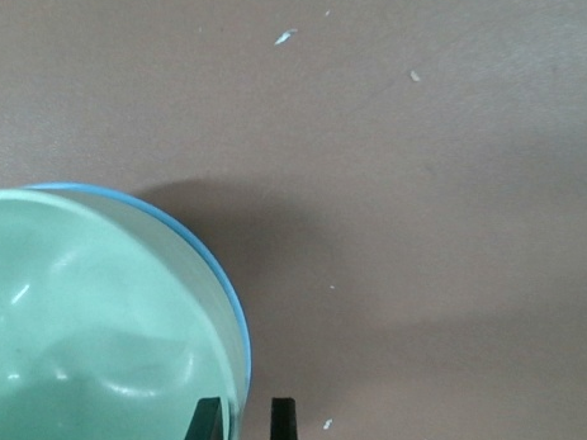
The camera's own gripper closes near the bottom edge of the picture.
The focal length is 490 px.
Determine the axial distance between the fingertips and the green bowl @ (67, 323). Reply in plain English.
0.050 metres along the approach axis.
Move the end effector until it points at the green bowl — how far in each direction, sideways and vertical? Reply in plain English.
Move 0.079 metres to the left and 0.021 metres up.
